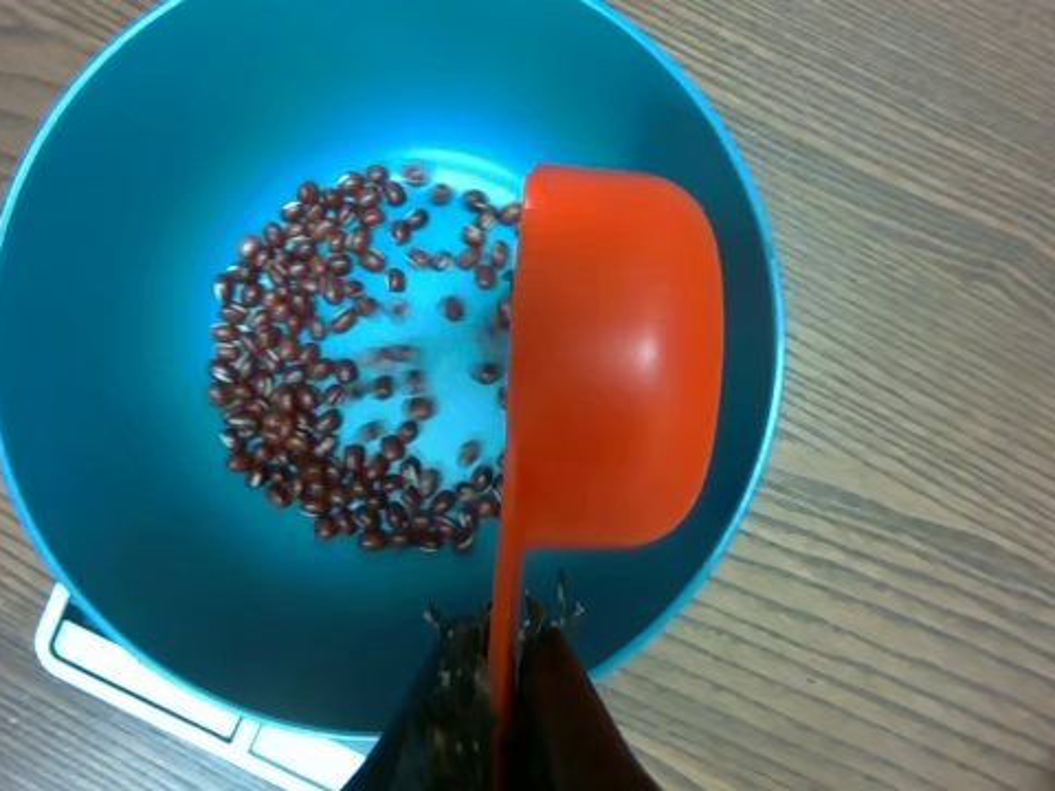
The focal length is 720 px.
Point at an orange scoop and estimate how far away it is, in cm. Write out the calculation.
Location: (616, 297)
Endpoints: (509, 442), (709, 456)
Apparent size = √((709 - 509)² + (456 - 442)²) = 200 px
Actual size ≈ 2.6 cm
Depth = focal length · actual size / apparent size = 720 · 2.6 / 200 = 9.4 cm
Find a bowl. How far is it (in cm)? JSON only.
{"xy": [245, 97], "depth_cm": 17.3}
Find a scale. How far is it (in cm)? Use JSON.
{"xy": [78, 658], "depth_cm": 23.0}
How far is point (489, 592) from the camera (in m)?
0.194
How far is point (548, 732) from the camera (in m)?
0.063
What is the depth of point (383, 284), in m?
0.208
